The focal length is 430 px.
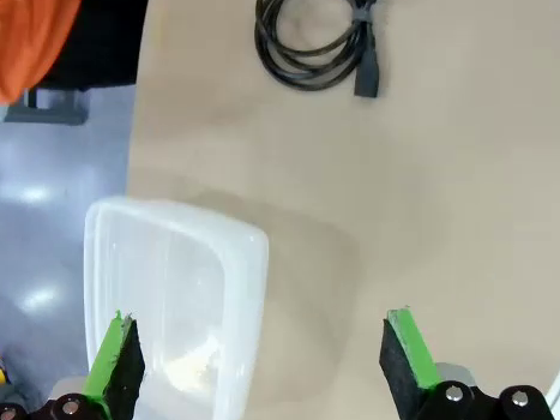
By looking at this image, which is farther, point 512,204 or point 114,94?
point 114,94

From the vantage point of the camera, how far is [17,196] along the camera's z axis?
7.320ft

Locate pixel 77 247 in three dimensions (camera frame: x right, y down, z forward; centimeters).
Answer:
(-103.0, 19.3, 204.7)

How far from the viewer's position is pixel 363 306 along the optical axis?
0.469m

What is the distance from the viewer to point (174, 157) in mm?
546

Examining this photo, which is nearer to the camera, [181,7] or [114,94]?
[181,7]

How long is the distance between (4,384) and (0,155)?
1611 millimetres

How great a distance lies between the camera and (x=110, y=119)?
1.785 metres

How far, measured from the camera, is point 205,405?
58.3 centimetres

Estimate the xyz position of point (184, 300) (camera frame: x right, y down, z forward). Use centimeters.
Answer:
(-12.9, 12.3, 57.1)

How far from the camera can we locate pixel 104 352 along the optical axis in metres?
0.114

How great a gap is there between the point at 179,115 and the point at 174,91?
3.2 centimetres

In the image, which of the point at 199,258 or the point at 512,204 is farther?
the point at 199,258

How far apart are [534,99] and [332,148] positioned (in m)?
0.213

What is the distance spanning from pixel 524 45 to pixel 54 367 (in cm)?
291.6

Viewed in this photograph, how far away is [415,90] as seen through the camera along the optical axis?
401 mm

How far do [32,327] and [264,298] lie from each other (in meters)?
2.569

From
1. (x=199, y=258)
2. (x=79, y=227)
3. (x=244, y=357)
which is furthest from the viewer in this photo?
(x=79, y=227)

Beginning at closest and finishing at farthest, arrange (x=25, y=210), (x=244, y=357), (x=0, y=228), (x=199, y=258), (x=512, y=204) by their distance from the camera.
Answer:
1. (x=512, y=204)
2. (x=244, y=357)
3. (x=199, y=258)
4. (x=25, y=210)
5. (x=0, y=228)

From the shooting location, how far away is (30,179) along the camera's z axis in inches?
83.99

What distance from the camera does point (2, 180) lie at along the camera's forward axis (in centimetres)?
227.8

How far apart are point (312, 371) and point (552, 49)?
44.9 cm

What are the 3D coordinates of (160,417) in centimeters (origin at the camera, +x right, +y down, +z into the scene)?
(-17.3, 30.3, 57.1)
